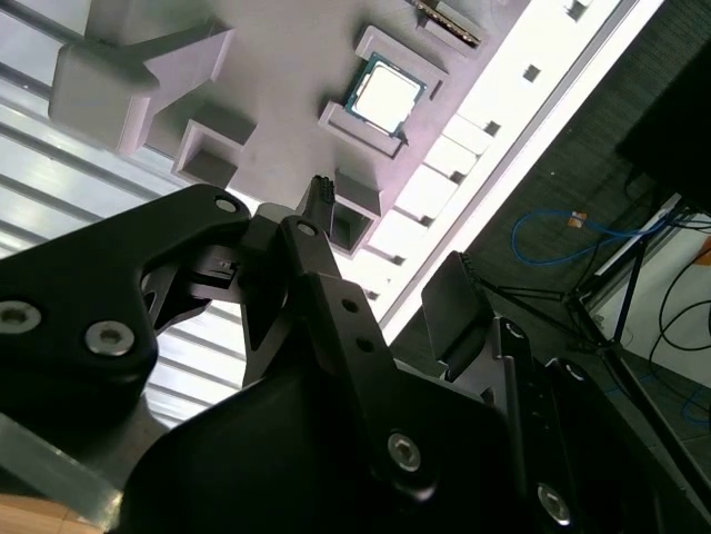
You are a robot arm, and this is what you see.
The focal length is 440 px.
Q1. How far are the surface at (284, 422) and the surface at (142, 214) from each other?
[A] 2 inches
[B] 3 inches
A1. A

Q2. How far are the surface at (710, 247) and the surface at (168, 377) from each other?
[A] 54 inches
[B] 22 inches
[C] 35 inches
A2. A

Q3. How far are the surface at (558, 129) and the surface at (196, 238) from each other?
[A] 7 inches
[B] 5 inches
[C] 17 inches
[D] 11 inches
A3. D

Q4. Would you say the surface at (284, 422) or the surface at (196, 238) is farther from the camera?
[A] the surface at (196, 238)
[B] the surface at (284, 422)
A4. A

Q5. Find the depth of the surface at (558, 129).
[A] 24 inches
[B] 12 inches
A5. B

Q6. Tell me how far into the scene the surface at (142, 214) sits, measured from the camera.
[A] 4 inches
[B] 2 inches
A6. A

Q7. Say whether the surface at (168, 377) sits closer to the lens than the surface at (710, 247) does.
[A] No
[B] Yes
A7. B

